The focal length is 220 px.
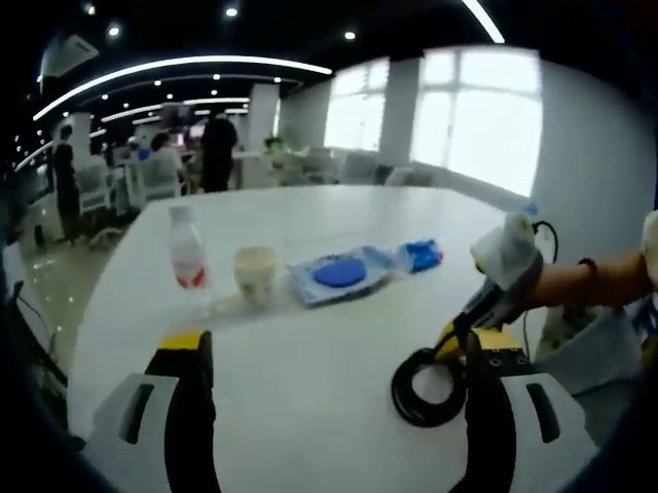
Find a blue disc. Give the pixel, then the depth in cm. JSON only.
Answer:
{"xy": [340, 275], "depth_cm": 40.6}

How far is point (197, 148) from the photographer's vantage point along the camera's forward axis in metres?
2.18

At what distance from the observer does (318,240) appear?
1.847 ft

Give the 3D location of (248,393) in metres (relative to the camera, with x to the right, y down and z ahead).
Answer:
(-0.101, 0.172, 0.187)

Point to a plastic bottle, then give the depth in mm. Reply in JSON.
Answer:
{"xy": [187, 248], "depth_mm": 227}

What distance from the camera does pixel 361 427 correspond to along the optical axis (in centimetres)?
16.7

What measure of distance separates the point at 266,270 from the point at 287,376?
14.6 cm

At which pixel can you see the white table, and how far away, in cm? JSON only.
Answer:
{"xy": [308, 411], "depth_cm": 18.1}

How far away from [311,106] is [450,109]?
369.1 centimetres

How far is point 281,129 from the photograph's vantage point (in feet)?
19.49

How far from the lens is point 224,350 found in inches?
9.21

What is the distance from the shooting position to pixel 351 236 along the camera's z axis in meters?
0.61

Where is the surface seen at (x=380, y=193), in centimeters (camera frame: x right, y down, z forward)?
(24.2, -26.8, 119.3)

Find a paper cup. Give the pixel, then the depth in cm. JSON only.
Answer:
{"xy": [255, 273], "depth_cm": 28.3}

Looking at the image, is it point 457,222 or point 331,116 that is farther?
point 331,116

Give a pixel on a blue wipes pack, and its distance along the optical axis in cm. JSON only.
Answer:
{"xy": [419, 254], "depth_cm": 51.5}

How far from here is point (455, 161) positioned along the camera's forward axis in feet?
7.22

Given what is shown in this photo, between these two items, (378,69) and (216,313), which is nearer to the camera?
(216,313)

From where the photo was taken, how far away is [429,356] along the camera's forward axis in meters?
0.25

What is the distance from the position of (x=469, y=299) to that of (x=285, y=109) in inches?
271.92

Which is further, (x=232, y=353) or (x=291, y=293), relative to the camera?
(x=291, y=293)

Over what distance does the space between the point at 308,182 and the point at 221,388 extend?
108.71 inches
